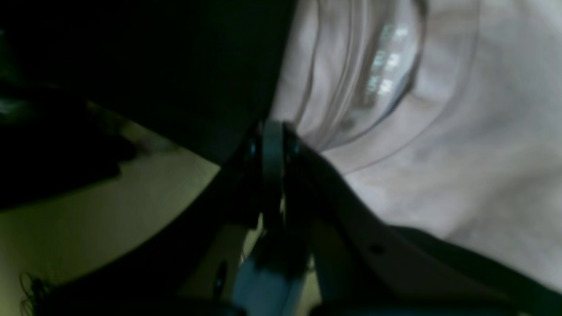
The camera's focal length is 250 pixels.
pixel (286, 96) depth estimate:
16.6 cm
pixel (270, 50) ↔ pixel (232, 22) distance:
3.3 cm
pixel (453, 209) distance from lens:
16.5 cm
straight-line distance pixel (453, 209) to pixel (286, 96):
13.3 cm
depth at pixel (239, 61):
17.4 cm
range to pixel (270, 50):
16.7 cm
